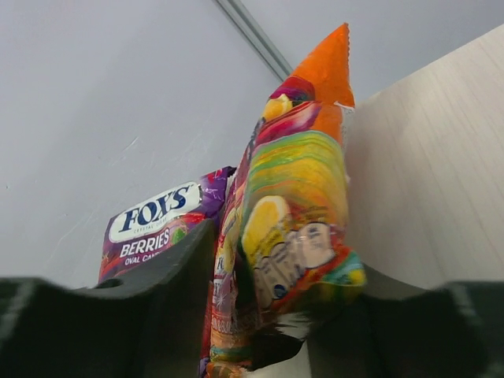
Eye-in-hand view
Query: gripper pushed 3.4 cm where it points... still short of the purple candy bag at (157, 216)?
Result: yes
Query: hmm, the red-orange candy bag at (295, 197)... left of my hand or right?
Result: right
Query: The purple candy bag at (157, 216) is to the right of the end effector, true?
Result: no
